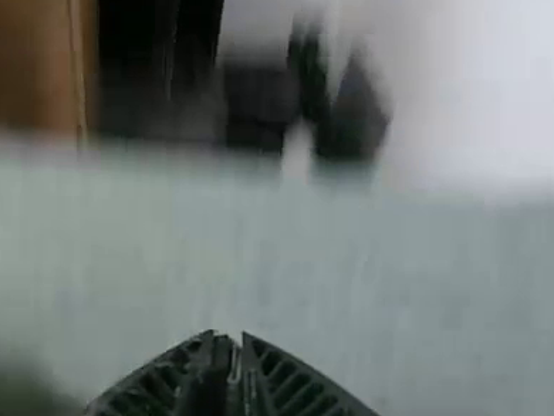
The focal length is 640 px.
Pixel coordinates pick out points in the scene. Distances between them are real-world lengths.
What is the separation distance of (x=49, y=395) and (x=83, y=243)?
115 mm

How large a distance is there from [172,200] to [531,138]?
377 millimetres

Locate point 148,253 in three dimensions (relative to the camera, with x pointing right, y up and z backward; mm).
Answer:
(-93, -33, -464)

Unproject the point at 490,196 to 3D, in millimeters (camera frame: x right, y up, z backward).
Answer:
(172, 9, -523)

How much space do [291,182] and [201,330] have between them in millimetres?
149

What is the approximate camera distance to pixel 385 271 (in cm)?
47.0

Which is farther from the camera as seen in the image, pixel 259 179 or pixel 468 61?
pixel 468 61

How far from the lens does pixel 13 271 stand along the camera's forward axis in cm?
44.6

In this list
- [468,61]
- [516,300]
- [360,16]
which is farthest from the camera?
[360,16]

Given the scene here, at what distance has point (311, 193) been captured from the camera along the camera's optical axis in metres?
0.51

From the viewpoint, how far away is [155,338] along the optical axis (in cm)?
42.2

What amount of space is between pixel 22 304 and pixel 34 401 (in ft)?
0.23

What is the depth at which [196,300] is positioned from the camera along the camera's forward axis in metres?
0.44

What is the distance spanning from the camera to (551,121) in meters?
0.63

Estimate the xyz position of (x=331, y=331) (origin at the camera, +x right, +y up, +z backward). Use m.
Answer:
(0.037, -0.084, -0.435)

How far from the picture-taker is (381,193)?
1.695ft

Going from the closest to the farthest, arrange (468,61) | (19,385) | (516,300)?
(19,385) < (516,300) < (468,61)

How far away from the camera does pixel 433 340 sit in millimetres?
438

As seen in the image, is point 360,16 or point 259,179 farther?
point 360,16

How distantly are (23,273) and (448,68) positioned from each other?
1.800 ft

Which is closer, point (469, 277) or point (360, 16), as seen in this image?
point (469, 277)

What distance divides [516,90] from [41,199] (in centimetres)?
47.3

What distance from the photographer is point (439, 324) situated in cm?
44.6
